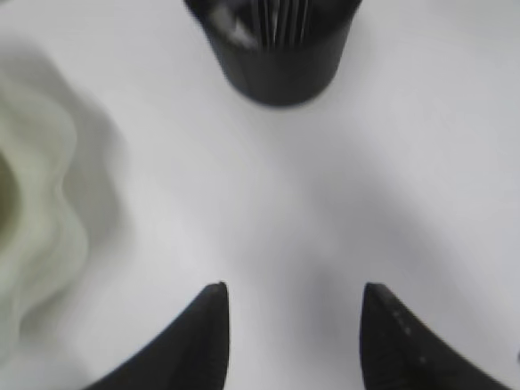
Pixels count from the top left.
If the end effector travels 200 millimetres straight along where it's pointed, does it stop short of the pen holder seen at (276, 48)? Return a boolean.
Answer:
false
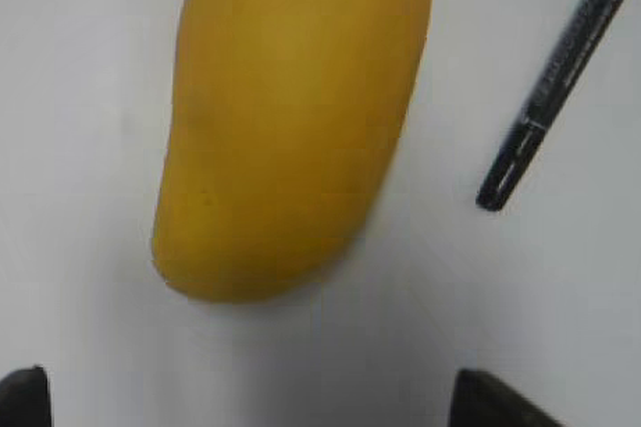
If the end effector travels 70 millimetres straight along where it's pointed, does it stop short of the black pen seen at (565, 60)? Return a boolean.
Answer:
true
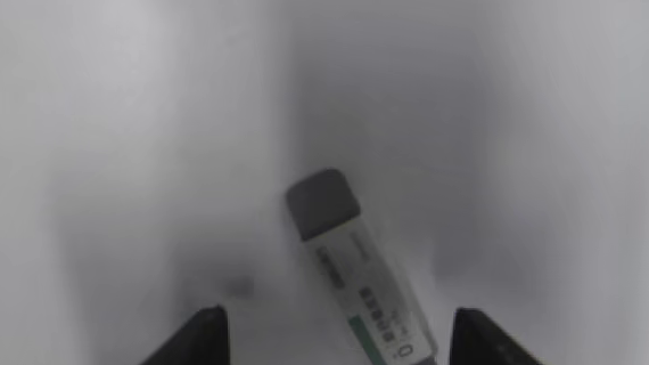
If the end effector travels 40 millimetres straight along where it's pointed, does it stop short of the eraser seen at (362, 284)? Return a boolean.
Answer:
false
